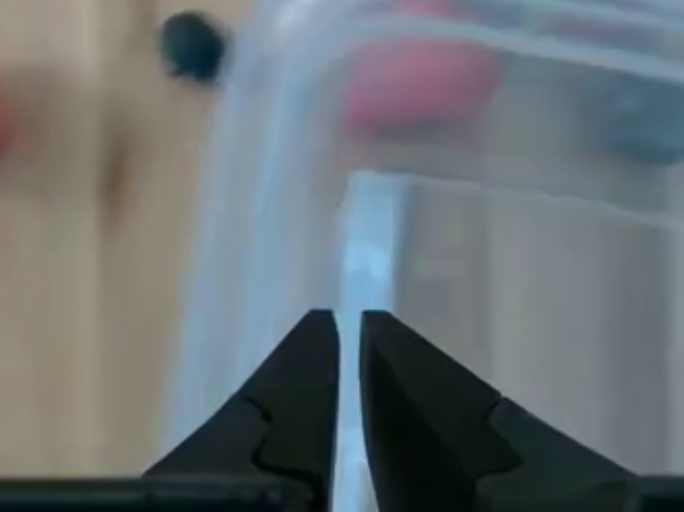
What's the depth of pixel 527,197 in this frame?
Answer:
0.158 meters
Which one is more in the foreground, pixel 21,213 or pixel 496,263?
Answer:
pixel 21,213
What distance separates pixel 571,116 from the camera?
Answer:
0.158 meters
